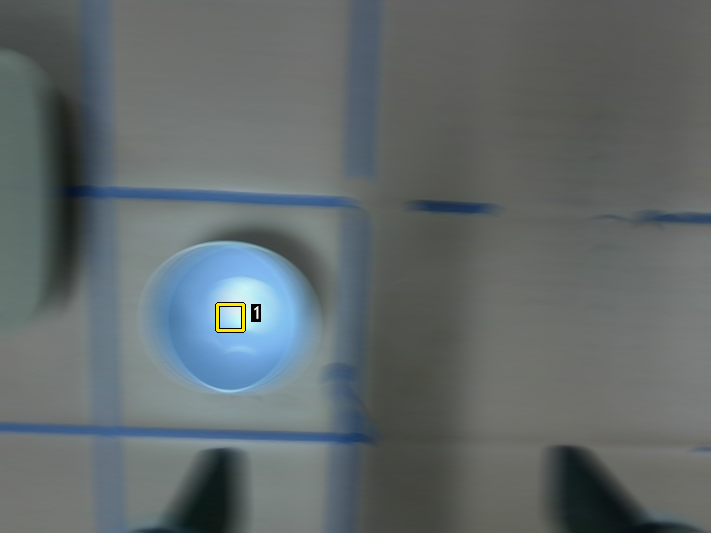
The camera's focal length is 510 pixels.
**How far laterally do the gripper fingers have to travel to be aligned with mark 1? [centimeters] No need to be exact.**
Left: 14 cm.

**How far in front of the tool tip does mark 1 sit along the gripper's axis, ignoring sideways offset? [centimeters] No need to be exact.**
34 cm.

